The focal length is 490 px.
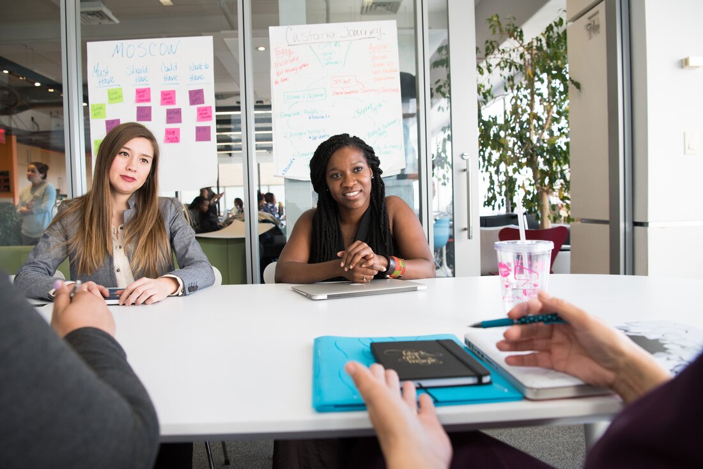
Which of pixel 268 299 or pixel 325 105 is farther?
pixel 325 105

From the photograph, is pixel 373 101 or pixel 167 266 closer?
pixel 167 266

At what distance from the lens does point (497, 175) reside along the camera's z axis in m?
5.24

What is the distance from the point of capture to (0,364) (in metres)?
0.45

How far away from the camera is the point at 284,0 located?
10.4 feet

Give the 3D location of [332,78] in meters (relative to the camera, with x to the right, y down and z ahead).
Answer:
(-0.12, -0.99, 3.12)

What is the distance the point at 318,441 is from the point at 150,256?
3.61 ft

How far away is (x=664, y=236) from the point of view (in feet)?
10.0

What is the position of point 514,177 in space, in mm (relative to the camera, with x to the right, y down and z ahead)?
(1733, -607, 5223)

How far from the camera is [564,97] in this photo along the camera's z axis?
4.88 metres

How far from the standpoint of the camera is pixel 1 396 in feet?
1.46

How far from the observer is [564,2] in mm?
5051

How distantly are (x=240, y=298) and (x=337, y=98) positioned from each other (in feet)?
6.50

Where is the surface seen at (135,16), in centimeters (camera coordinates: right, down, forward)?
(-141, -143, 322)

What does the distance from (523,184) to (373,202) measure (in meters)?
3.37

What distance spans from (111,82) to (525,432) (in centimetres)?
317

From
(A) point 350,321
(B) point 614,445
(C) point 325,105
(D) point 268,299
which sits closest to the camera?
(B) point 614,445

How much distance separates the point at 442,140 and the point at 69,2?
8.54 ft

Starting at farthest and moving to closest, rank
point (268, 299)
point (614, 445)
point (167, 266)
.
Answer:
point (167, 266), point (268, 299), point (614, 445)

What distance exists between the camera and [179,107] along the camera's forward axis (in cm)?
320

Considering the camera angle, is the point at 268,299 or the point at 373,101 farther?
the point at 373,101

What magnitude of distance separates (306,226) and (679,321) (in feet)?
4.63

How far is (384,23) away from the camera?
10.4ft
